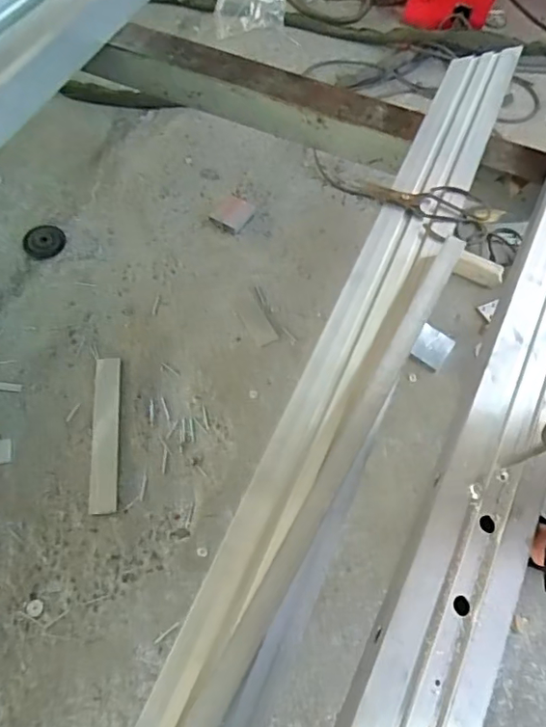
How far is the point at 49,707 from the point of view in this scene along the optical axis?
2.906ft

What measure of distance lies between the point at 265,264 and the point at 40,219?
0.61m

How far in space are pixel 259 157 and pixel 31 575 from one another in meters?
1.14

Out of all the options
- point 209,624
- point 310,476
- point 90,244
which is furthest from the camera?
point 90,244

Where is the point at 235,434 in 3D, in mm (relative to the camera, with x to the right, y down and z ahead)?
(-76, 146, 1109)

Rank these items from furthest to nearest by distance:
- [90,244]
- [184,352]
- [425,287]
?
[90,244] > [184,352] > [425,287]

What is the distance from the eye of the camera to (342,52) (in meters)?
1.73

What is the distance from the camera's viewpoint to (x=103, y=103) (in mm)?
1547

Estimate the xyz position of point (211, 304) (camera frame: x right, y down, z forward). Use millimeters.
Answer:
(-141, -136, 1243)

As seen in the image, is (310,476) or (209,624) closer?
(209,624)

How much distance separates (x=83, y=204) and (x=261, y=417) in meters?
0.73

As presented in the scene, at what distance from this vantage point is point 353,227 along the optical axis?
139.1cm

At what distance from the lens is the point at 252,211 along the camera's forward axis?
1388 mm

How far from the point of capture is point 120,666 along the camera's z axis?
91.4 centimetres

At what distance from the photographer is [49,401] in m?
1.14

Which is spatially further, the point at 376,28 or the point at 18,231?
the point at 376,28

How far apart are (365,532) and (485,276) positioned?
2.214ft

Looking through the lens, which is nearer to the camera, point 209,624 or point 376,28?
point 209,624

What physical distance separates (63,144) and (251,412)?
0.93 meters

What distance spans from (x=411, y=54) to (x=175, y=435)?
1422 millimetres

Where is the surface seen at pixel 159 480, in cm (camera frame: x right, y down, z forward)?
(-22.4, 23.1, 106.6)

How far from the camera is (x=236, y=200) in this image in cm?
140.1

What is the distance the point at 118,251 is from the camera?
4.312 feet
